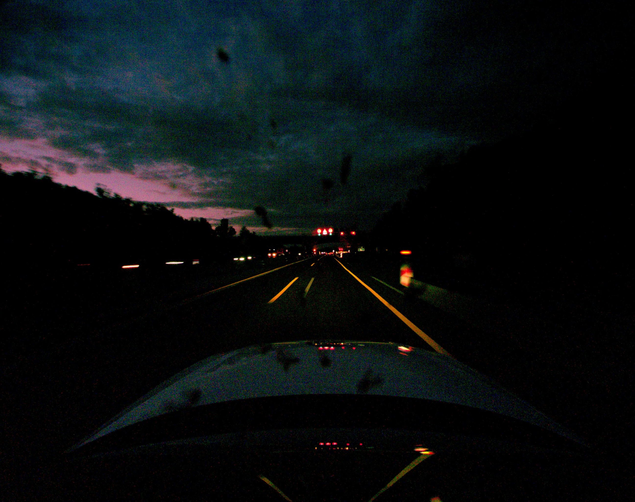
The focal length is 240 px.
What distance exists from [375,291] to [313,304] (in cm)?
286

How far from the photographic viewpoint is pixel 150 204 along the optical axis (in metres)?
49.6

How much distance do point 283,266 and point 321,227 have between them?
51.9m

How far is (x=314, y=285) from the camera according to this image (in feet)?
34.8

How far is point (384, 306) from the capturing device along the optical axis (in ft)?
21.4

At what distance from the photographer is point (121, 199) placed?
4796 centimetres

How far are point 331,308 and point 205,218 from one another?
83030 millimetres

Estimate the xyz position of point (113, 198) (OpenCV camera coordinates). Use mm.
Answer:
(-41604, -10062, 47487)

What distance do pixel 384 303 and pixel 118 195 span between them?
61.1m

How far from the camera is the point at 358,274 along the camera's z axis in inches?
609

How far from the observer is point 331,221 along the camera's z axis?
75743mm

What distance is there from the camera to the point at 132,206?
52149 millimetres

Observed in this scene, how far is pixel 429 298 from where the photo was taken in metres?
6.65

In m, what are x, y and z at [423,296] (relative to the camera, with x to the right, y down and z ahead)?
(3.00, 1.37, 7.02)

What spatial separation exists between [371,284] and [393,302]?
3.66m

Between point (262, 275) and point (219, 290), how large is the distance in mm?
5657

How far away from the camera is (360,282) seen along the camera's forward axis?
36.9ft

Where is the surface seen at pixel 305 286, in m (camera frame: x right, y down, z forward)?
(-0.72, 1.63, 10.53)
